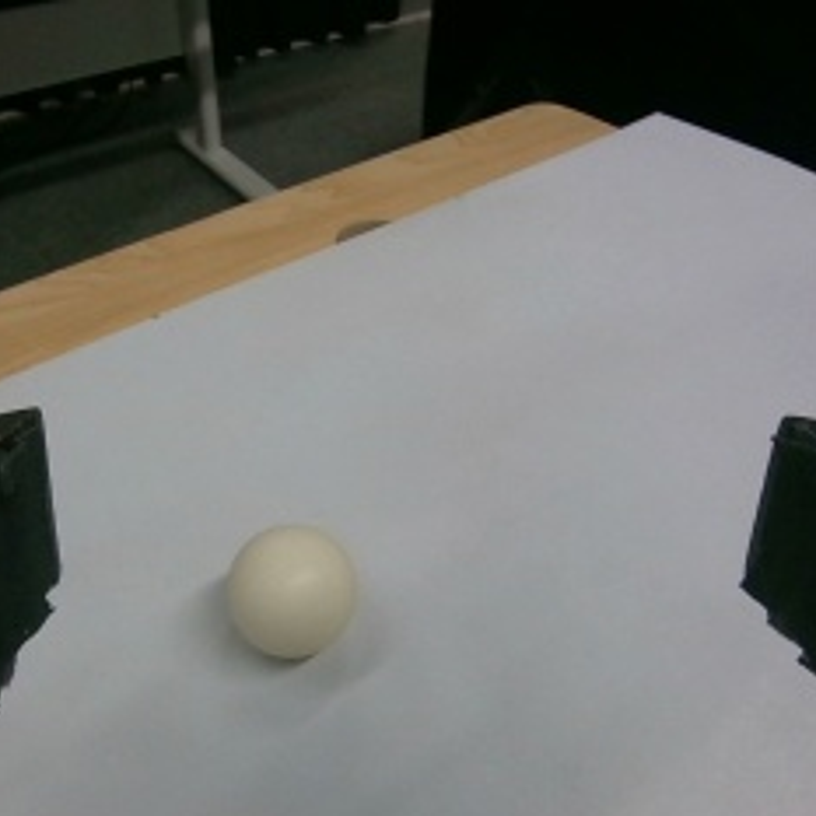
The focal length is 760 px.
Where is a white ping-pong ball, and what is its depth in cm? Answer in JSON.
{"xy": [292, 586], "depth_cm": 21.7}
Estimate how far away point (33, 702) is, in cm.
22.6
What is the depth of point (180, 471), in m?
0.293
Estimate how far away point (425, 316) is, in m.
0.366
